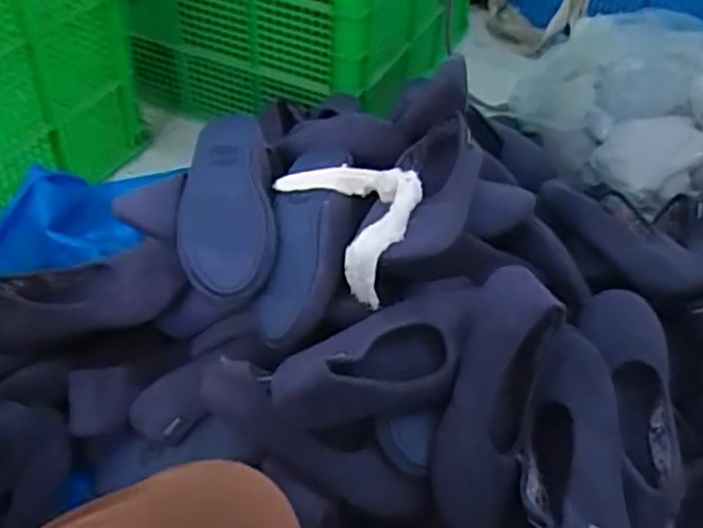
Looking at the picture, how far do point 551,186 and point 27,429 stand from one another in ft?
2.393

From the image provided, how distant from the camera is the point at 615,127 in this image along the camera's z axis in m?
1.212

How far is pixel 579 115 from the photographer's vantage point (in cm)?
129.1

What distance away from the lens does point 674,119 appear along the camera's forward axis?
1.181m

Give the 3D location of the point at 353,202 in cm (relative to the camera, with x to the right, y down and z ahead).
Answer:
(0.2, -6.9, 81.9)

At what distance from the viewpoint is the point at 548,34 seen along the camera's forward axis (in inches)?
66.84

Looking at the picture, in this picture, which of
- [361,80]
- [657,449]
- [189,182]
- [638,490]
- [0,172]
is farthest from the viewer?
[361,80]

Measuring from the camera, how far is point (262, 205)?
29.39 inches

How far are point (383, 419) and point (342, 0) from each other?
69.8 cm

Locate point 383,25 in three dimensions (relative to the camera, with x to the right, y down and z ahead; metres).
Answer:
(0.054, -0.402, 1.241)

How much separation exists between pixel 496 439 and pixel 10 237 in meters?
0.774

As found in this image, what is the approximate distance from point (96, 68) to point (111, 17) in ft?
0.376

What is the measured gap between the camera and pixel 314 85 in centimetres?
131.4

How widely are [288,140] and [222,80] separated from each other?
507 mm

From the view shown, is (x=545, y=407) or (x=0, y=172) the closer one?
(x=545, y=407)

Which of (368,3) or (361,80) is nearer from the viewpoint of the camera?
(368,3)

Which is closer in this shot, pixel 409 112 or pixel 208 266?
pixel 208 266

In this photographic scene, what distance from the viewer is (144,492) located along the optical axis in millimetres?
403

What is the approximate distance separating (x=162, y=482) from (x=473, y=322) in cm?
38.9

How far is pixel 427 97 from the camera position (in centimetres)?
82.7

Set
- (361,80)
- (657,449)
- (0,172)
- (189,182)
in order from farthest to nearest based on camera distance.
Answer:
1. (361,80)
2. (0,172)
3. (189,182)
4. (657,449)

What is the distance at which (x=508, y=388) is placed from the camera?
2.311ft

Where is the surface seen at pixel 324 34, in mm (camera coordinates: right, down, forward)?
(-44, -373, 1197)
